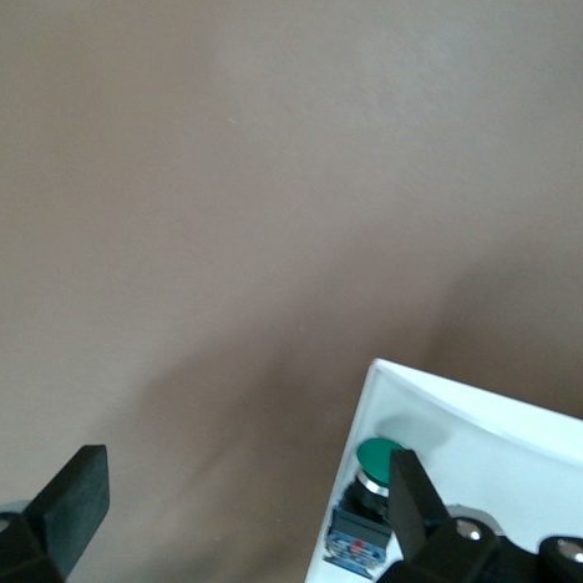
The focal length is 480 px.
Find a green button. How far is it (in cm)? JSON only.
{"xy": [374, 452], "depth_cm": 28.5}
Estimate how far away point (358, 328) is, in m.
0.369
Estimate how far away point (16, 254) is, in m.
0.421
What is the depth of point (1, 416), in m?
0.460
